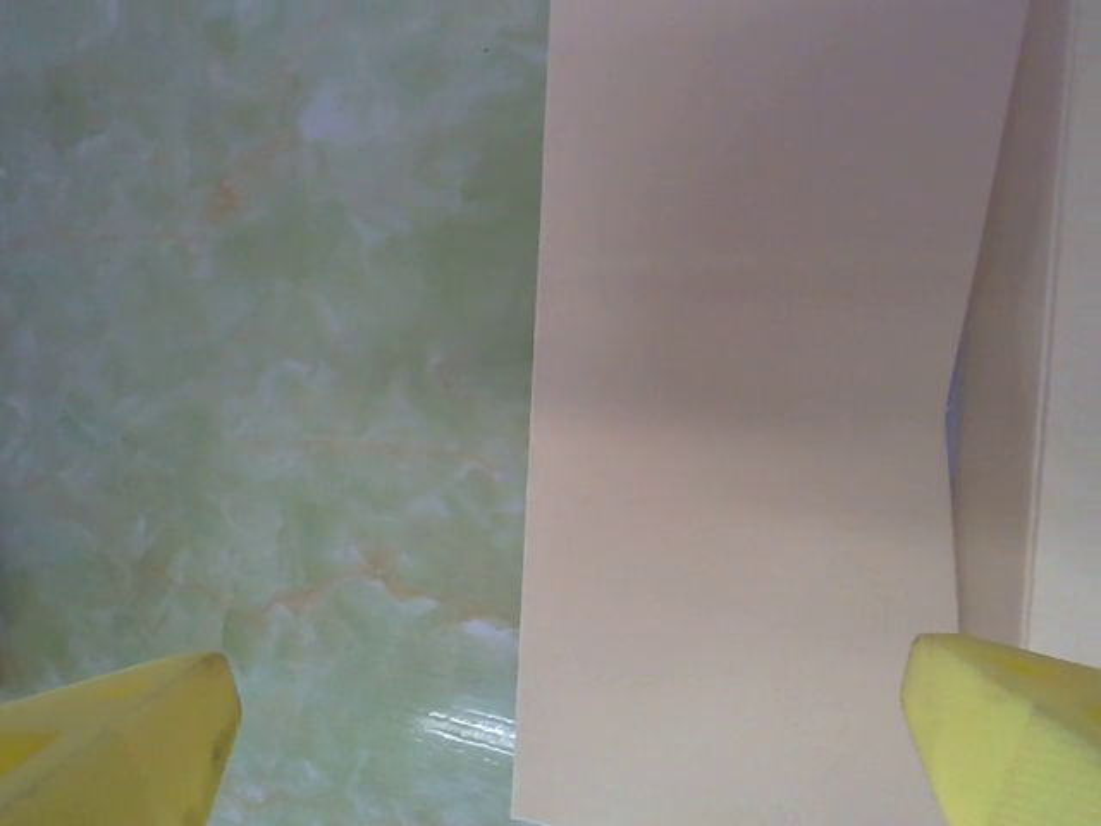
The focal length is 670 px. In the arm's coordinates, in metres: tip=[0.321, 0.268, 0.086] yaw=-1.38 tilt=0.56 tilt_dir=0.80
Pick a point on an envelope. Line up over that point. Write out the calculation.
Envelope: at (740, 432)
Spot straight below the gripper: (668, 568)
Gap right in the image ~ 0.017 m
Gap up in the image ~ 0.032 m
Image right, in the arm's axes = (cos(yaw), sin(yaw)) = (cos(-1.38), sin(-1.38)) = (0.190, -0.982)
Image up, in the arm's axes = (-sin(yaw), cos(yaw)) = (0.982, 0.190)
Move = gap right * image right + gap up * image up = 0.017 * (0.190, -0.982) + 0.032 * (0.982, 0.190) = (0.035, -0.011) m
Target = tip + move = (0.321, 0.268) + (0.035, -0.011) = (0.356, 0.257) m
Length of the move = sqrt(0.035**2 + (-0.011)**2) = 0.037 m
Already lined up (within 0.02 m)? 0.037 >= 0.02, so no
